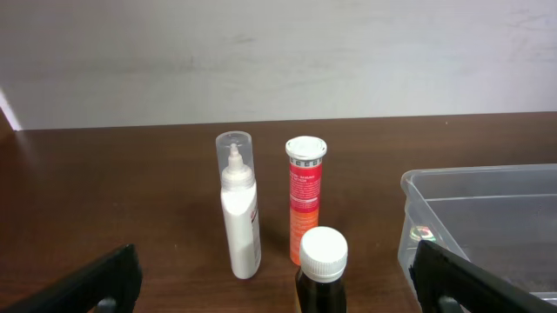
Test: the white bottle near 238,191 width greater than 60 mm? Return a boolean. false
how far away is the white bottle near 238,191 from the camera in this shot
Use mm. 243
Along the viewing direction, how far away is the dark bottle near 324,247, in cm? 17.5
